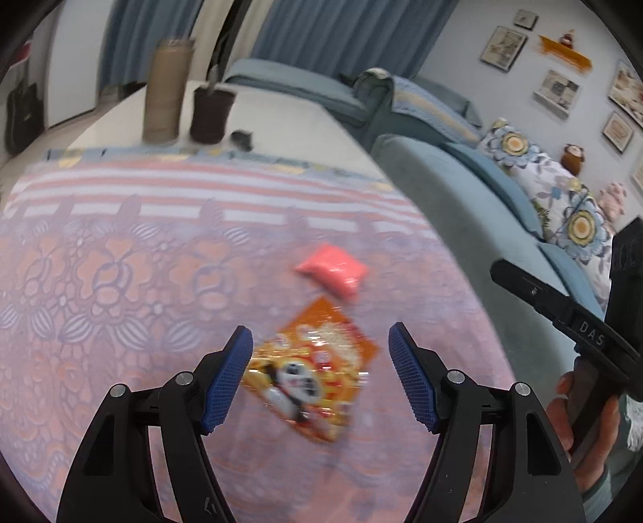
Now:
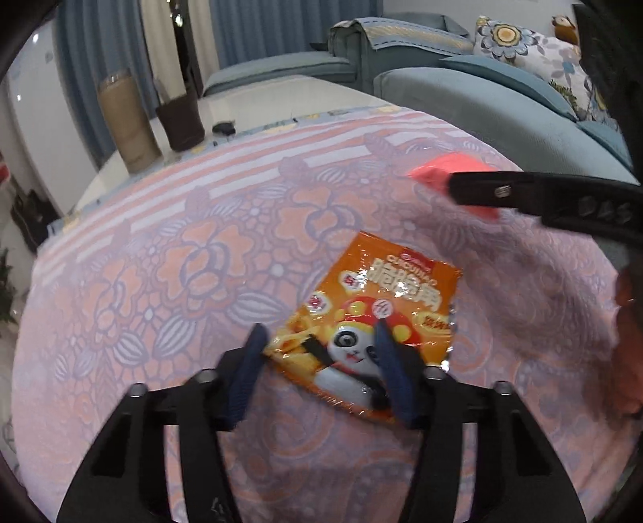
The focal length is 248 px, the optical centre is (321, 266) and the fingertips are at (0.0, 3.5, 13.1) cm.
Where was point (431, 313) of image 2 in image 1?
[351, 370]
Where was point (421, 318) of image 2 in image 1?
[344, 371]
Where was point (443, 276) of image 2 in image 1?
[367, 347]
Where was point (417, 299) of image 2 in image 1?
[345, 358]
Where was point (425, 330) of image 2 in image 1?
[346, 380]
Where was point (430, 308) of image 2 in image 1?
[351, 366]
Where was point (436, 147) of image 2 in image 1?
[408, 244]
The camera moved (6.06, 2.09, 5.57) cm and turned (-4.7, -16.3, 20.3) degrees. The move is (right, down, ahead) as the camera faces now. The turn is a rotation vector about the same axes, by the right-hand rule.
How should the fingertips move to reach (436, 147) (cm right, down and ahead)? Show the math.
Match in image 1: (408, 244)
Lens distortion: too large to triangulate
Estimated depth ~ 24.4 cm
Right of the camera ~ 13.5 cm
Down from the camera ~ -13.9 cm
From the fingertips = (right, down, depth) - fingertips = (13.5, -13.9, 24.4) - (0.0, 3.5, 13.1) = (13.5, -17.4, 11.3) cm
Would the fingertips close on that exact spot? no
